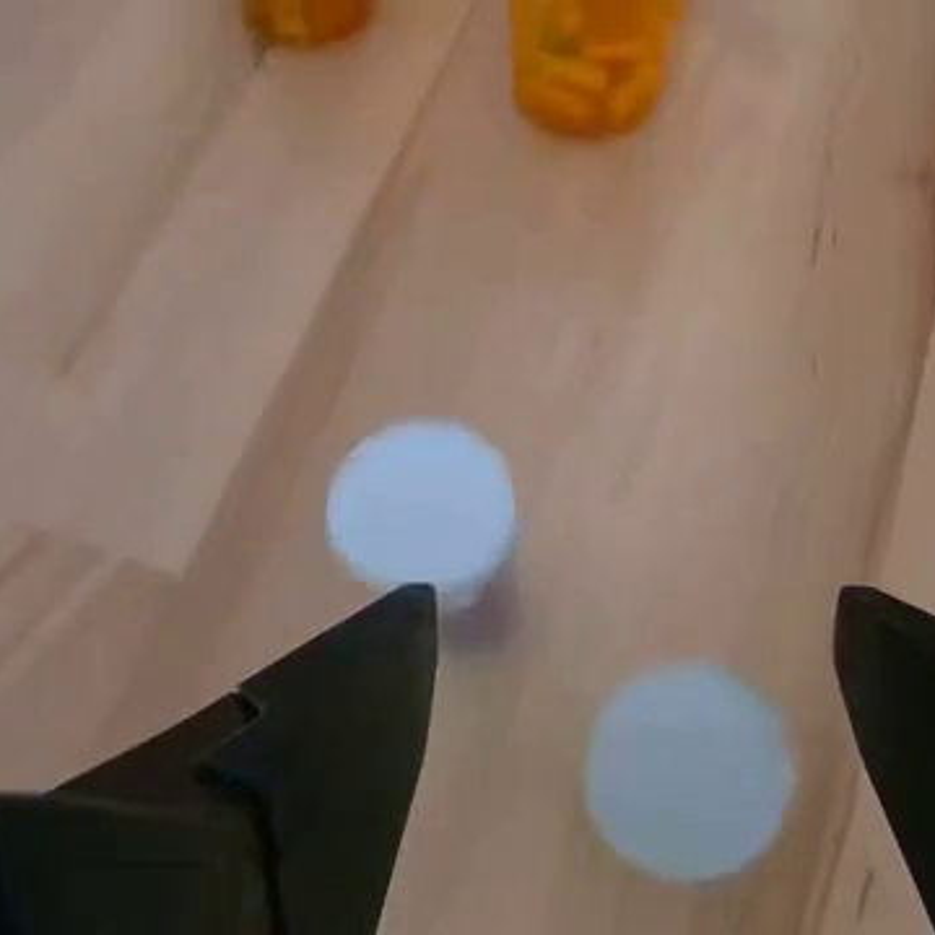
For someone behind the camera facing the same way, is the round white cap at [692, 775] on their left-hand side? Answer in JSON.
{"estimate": "no"}
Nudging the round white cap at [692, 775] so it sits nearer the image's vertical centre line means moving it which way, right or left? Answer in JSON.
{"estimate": "left"}
